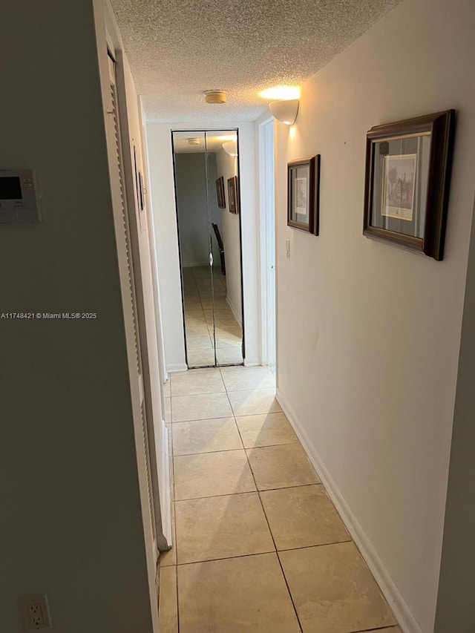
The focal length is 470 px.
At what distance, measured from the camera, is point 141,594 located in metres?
1.41

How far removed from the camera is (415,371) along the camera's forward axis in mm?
1491

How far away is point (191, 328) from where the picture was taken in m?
4.22

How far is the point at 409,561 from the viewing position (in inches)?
64.1

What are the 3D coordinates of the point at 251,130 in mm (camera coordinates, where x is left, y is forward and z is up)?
(-110, 3766, 1493)

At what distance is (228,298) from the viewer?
13.8ft

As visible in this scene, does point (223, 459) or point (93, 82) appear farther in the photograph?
point (223, 459)

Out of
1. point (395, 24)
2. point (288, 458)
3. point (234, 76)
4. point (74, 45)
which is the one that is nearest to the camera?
point (74, 45)

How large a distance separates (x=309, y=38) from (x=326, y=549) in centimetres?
205

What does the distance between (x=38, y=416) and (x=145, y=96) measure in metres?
2.08

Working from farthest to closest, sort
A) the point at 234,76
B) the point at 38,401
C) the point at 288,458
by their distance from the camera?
the point at 288,458
the point at 234,76
the point at 38,401

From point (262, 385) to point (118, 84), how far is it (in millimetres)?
2634

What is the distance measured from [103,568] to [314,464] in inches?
59.3

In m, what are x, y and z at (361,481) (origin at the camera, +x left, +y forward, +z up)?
(-0.53, 2.02, -0.71)

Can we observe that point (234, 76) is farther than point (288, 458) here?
No

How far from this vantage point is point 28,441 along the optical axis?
4.08 ft

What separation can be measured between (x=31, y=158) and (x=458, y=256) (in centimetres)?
107

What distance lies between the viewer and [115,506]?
4.39 ft

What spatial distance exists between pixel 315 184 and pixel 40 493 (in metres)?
1.79

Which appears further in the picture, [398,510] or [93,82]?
[398,510]

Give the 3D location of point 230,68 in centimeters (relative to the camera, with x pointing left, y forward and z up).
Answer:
(3, 204, 108)

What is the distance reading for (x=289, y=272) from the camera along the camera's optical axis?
9.74 feet

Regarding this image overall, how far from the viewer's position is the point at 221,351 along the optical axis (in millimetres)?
4301
